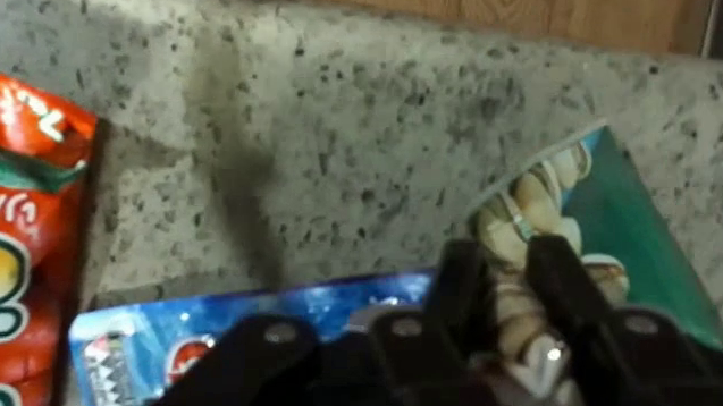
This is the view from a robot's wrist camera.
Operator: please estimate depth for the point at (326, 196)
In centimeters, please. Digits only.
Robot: 21.3
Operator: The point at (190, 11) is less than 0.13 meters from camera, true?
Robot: No.
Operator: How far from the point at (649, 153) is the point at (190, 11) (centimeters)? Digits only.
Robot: 12.2
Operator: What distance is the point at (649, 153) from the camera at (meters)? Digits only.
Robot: 0.213
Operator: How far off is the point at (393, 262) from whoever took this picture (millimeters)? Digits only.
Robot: 215
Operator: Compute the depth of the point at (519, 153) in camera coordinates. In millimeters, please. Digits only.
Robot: 212
